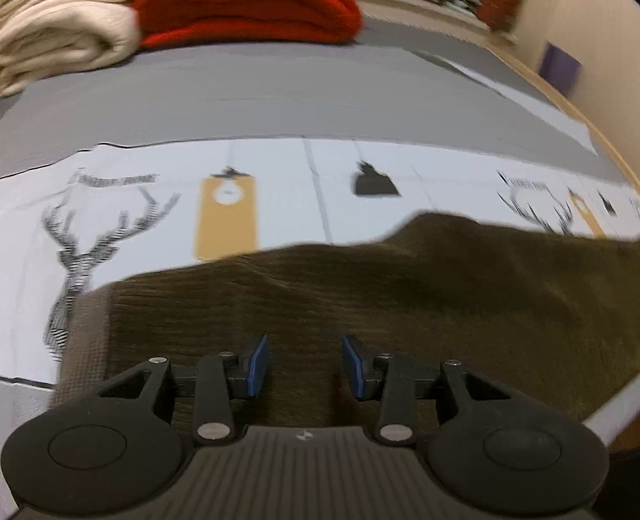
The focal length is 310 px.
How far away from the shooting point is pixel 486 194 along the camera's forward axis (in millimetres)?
365

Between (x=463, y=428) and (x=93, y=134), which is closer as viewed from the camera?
(x=463, y=428)

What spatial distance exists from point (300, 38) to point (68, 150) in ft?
1.94

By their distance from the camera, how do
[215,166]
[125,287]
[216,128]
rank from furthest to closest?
1. [216,128]
2. [215,166]
3. [125,287]

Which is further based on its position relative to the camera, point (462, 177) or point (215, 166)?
point (462, 177)

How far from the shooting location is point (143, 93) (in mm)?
428

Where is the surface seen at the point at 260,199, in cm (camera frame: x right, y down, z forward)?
(-5.9, -6.1, 30.2)

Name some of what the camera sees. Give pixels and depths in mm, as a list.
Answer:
- printed bed cover (158, 221): 270 mm

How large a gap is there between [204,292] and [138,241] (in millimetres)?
123

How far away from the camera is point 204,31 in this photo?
55.7 cm

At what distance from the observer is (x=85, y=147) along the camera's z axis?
32.7cm

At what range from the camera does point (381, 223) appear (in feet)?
1.00

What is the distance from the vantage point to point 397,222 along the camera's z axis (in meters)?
0.31

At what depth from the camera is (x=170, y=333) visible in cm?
17.0

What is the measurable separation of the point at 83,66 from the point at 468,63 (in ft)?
3.72

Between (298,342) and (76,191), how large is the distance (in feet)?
1.04

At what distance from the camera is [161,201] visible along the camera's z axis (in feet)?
0.94

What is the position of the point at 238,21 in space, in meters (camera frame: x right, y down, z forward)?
(-0.189, -0.575, 0.561)
